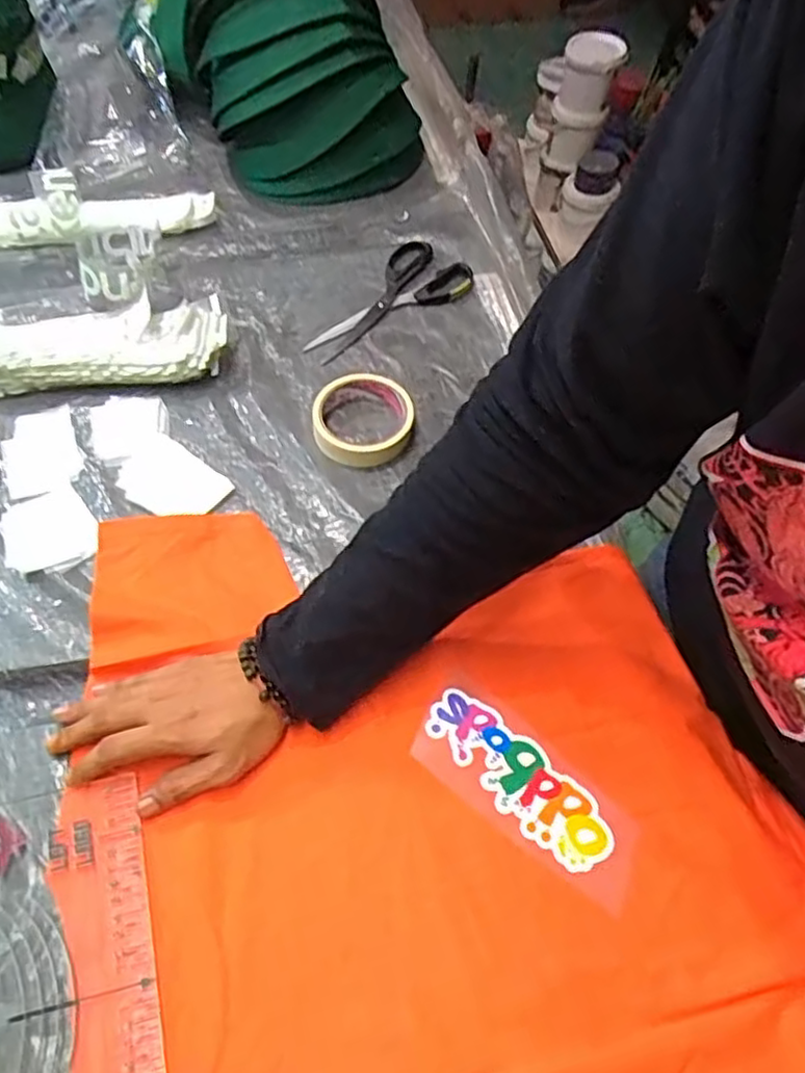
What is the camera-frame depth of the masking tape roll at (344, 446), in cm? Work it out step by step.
Edge pixels: (311, 421), (416, 421)
True size across the line of sight ≈ 9.7 cm
Apparent size = 416 - 311 = 105 px
Focal length ≈ 700 px
Distance from the camera = focal length × true size / apparent size = 700 × 9.7 / 105 = 64.7 cm
